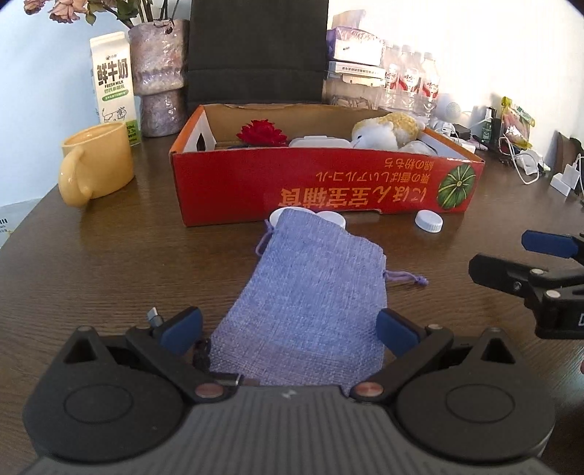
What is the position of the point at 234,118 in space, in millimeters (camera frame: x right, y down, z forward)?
(-85, -193, 383)

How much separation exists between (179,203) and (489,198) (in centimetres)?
42.8

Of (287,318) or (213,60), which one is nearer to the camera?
(287,318)

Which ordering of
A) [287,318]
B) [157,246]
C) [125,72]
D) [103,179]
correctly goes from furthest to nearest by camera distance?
1. [125,72]
2. [103,179]
3. [157,246]
4. [287,318]

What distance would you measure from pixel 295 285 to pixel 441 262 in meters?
0.14

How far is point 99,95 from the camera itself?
0.34 metres

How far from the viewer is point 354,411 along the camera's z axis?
5.0cm

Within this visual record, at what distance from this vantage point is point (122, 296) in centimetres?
16.9

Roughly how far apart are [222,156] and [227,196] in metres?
0.04

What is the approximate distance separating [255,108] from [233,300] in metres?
0.32

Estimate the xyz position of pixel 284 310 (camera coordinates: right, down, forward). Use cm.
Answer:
(-0.3, 4.0, 16.1)

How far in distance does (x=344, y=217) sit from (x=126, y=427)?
245 millimetres

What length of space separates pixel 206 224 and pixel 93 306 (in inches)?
4.84

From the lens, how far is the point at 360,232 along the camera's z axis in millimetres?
244

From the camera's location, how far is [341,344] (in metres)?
0.14

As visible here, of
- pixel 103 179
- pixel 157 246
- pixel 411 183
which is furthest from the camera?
pixel 103 179

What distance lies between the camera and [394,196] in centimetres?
25.5

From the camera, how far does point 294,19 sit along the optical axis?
0.37m

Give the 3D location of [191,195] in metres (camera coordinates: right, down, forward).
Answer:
(-0.082, -0.040, 0.215)

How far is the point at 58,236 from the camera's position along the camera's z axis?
21.6cm

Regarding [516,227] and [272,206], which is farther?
[516,227]

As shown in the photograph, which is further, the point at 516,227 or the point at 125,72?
the point at 125,72

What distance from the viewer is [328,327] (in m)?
0.15
